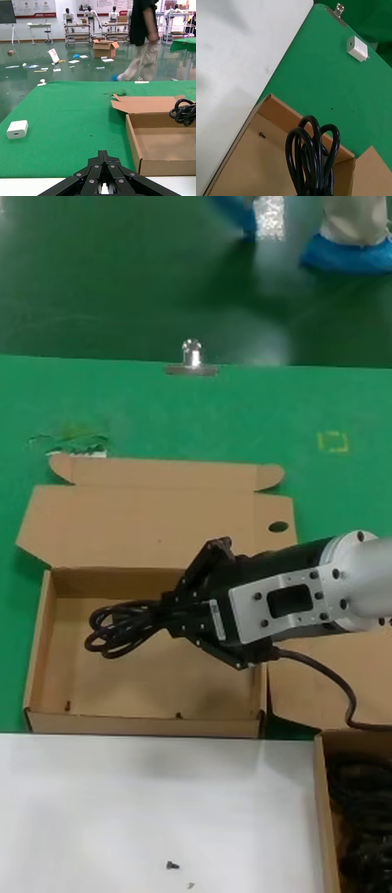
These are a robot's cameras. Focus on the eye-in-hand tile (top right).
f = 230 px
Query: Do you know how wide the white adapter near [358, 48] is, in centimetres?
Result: 6.8 centimetres
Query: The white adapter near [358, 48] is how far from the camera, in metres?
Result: 0.570 metres
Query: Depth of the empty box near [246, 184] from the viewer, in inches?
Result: 11.6 inches
